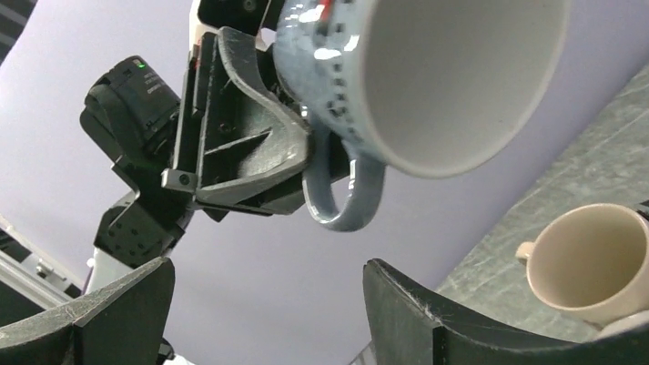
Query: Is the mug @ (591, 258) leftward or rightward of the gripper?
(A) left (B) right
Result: (B) right
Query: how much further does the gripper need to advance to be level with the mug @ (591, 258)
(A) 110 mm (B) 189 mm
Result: (A) 110 mm
